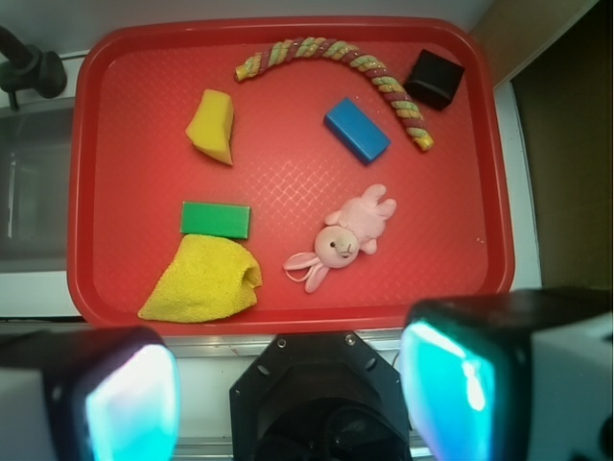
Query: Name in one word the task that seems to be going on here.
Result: Picking
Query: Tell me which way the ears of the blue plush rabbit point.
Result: The plush rabbit is pink, not blue, and its ears point toward the lower left.
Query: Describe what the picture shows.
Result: A robot gripper is above a red tray holding a pink plush rabbit, a yellow cloth, a twisted multicolored rope, and green, blue, black and yellow pieces.
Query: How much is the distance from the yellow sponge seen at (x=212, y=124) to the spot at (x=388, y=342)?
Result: 252 millimeters
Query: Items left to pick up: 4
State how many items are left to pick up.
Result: There are 4 items left to pick up.
